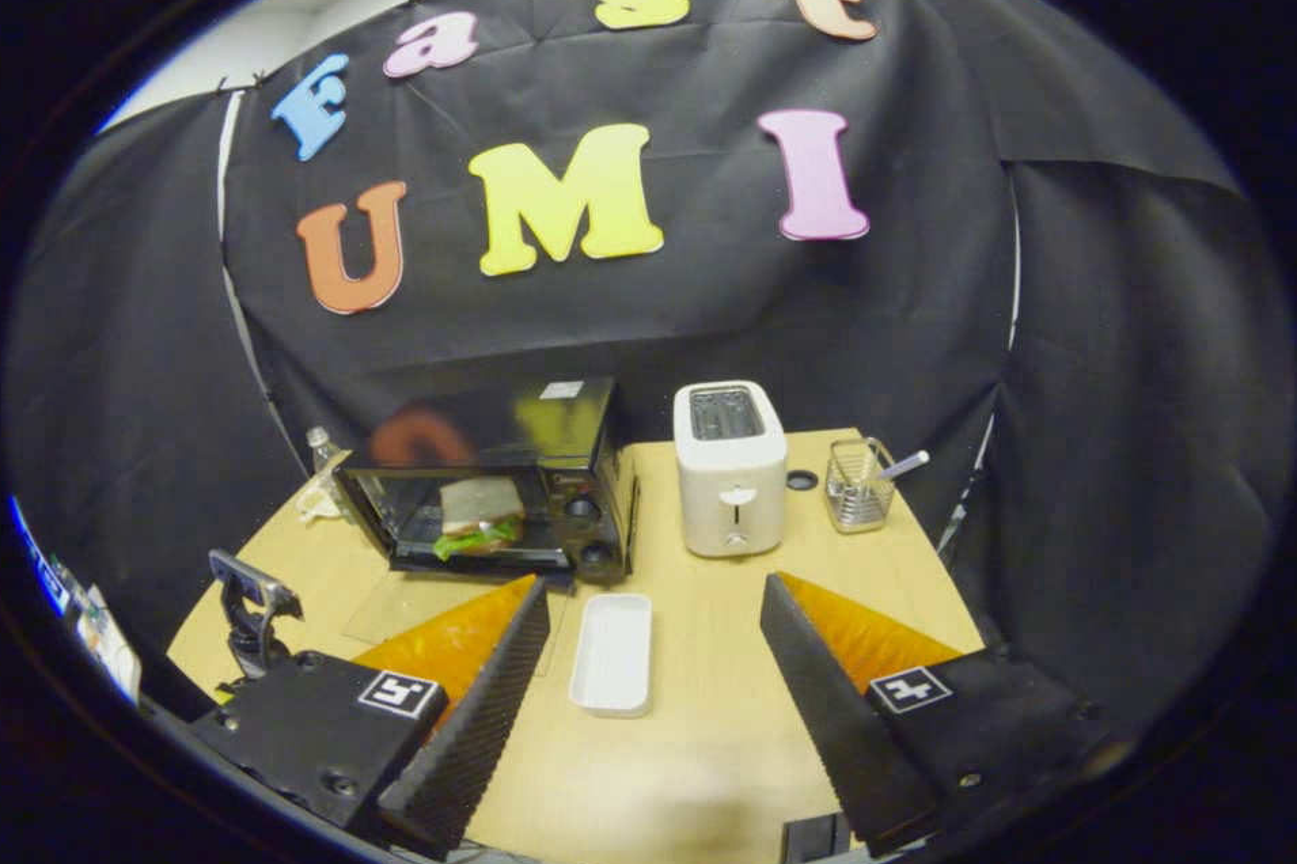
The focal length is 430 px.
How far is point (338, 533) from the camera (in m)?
0.63
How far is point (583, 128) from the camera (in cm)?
65.1
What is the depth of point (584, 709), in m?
0.31
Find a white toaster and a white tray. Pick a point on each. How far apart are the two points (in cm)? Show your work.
White toaster: pixel (731, 447), depth: about 45.9 cm
White tray: pixel (610, 671), depth: about 36.3 cm
Difference across the image: about 28.1 cm
Depth difference = 45.9 - 36.3 = 9.6 cm
Distance = sqrt(difference across the image^2 + depth difference^2) = sqrt(28.1^2 + 9.6^2) = 29.7 cm
